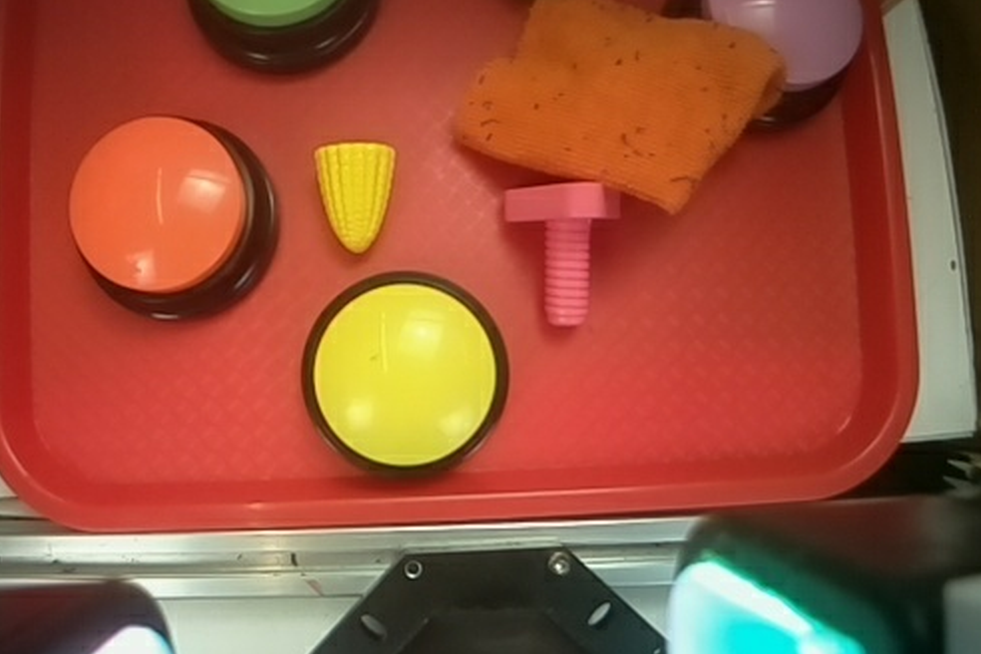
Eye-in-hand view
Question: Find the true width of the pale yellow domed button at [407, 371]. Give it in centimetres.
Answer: about 8.2 centimetres

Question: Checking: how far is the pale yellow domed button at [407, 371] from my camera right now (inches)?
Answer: about 10.0 inches

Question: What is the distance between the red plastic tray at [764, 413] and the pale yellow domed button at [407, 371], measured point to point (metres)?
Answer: about 0.164 metres

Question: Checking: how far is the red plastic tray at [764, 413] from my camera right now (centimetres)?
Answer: about 29.2 centimetres

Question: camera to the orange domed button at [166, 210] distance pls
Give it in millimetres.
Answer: about 257 millimetres

